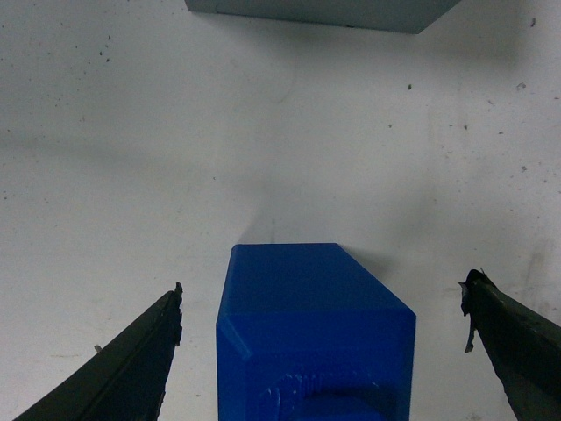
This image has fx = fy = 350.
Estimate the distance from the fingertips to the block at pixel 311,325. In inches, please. Roughly 0.9in.
